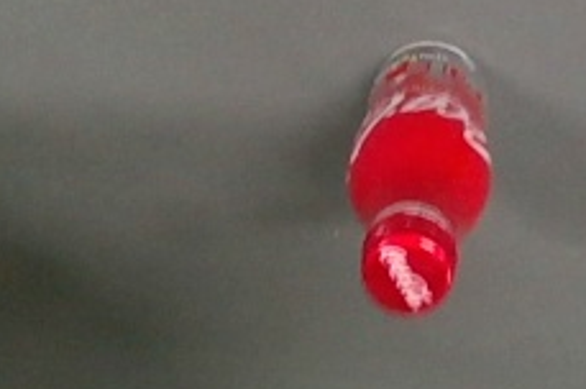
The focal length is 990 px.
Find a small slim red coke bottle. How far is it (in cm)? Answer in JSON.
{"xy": [418, 162], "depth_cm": 33.7}
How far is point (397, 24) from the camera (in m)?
0.456
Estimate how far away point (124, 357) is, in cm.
50.6
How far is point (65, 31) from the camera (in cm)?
45.7
